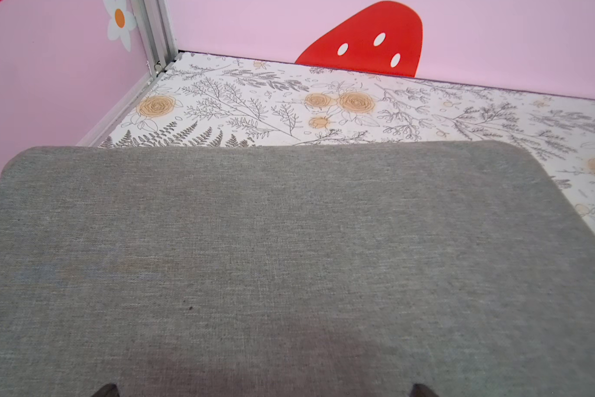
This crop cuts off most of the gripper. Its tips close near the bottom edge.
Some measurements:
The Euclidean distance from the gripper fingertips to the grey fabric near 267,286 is fifty-six millimetres.
